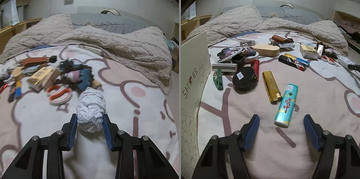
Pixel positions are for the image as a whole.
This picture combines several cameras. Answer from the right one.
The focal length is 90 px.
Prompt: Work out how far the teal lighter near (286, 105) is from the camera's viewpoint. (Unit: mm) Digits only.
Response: 128

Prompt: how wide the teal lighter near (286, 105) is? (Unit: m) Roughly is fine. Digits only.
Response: 0.02

